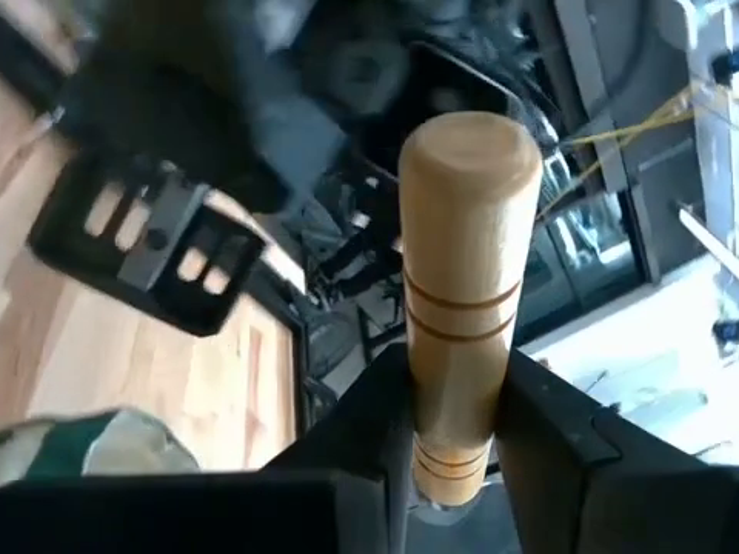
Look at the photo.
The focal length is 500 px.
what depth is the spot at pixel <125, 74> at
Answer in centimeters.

13 centimeters.

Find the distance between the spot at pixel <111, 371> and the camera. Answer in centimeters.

45 centimeters.

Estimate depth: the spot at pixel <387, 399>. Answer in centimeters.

8 centimeters.

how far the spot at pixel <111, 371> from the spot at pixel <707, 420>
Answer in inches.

197 inches.

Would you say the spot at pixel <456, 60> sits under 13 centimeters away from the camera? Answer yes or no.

No.

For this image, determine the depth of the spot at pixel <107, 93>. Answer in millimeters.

130 millimeters.

